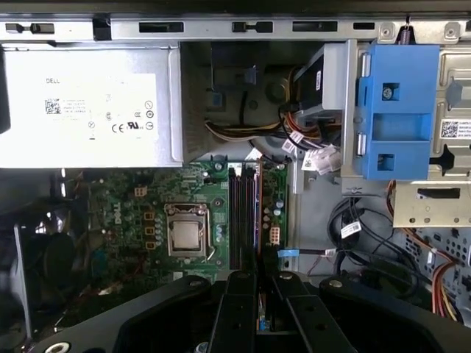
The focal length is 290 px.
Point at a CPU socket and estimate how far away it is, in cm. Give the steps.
Pixel: (188, 232)
Endpoints: (187, 204), (187, 257)
Apparent size = 257 - 204 = 53 px
True size ~ 6.5 cm
Distance = focal length * true size / apparent size = 290 * 6.5 / 53 = 35.6 cm
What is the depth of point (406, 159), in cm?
18.2
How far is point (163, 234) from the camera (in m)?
0.352
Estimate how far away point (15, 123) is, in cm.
19.3
